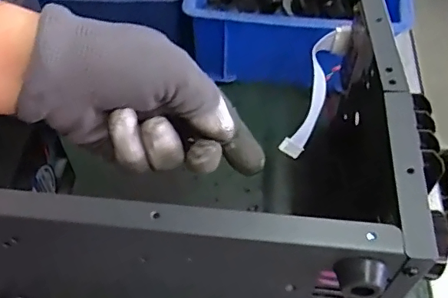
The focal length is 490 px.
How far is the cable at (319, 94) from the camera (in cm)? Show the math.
Edge pixels: (340, 26), (285, 154)
True size ≈ 10.2 cm
Size in pixels = √((340 − 285)² + (154 − 26)²) = 139 px
Distance = focal length × true size ÷ size in pixels = 490 × 10.2 ÷ 139 = 36.0 cm
